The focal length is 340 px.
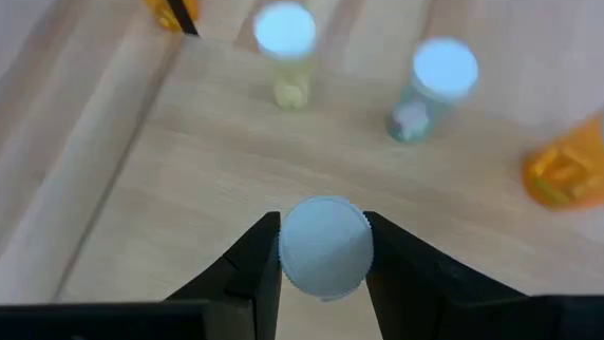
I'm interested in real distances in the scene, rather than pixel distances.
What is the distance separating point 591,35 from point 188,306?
1.160 feet

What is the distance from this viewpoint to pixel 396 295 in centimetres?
7.9

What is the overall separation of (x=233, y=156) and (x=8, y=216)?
17.8cm

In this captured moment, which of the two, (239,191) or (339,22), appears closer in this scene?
(239,191)

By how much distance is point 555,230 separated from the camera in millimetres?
184

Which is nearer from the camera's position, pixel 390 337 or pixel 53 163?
pixel 390 337

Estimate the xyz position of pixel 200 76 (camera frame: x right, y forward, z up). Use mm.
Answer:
(-64, 216, 59)

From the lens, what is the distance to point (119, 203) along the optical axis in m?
0.19

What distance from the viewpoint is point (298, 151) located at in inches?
7.91

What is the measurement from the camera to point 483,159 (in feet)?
0.64

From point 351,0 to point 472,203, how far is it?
0.19 metres

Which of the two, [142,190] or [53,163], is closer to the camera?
[142,190]

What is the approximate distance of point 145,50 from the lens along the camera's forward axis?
276 mm

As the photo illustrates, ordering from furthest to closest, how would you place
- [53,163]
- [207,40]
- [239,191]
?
[53,163] → [207,40] → [239,191]

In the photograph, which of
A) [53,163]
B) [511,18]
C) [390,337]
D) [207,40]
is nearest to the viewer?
[390,337]

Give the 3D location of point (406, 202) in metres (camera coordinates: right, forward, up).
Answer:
(0.057, 0.191, -0.018)

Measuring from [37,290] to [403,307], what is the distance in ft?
0.83

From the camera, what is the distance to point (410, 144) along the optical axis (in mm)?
200

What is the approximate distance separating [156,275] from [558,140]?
0.731 feet

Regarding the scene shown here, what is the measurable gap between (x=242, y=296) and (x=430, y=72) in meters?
0.12

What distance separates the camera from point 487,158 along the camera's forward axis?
0.644 ft

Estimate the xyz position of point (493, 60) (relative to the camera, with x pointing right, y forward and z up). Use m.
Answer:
(0.147, 0.265, 0.084)

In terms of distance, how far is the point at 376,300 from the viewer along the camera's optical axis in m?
0.09
